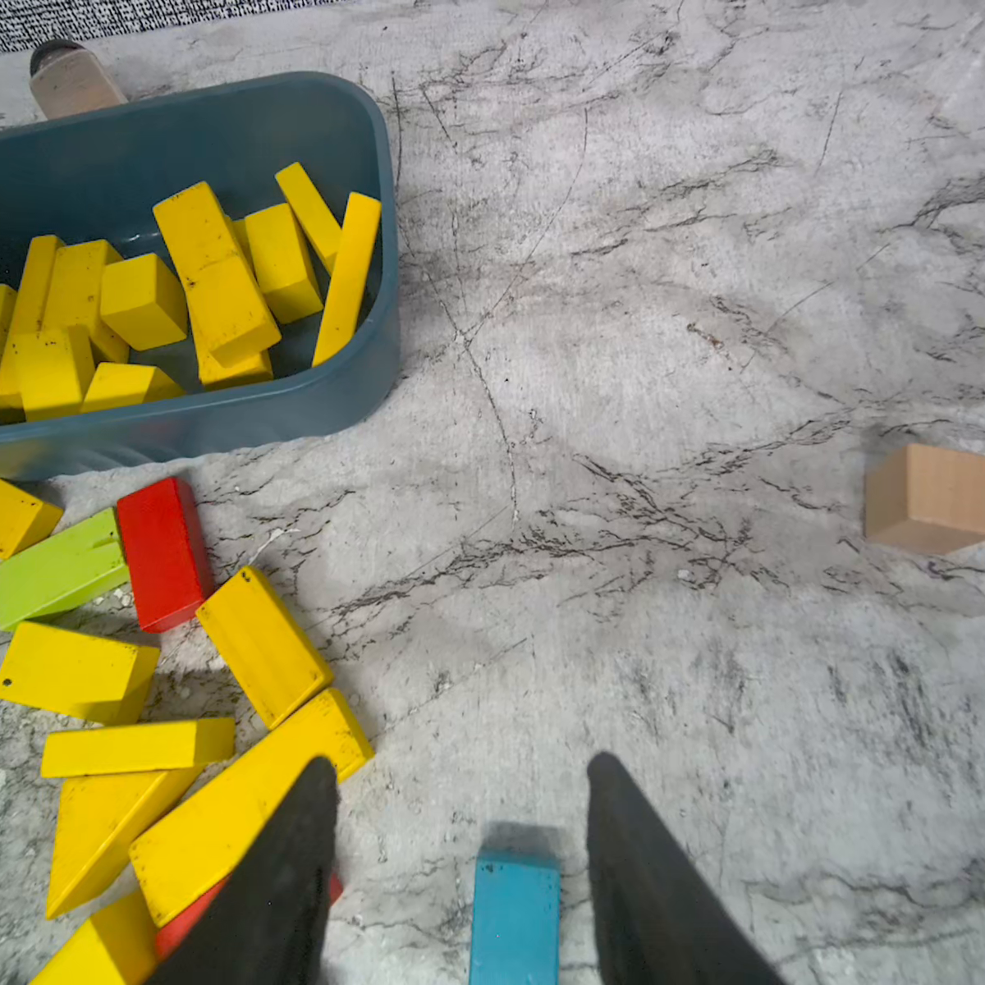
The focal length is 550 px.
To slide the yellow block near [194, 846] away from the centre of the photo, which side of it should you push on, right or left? right
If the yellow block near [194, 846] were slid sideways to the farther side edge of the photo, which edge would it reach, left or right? right
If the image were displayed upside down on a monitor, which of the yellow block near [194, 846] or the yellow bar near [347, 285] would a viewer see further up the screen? the yellow block
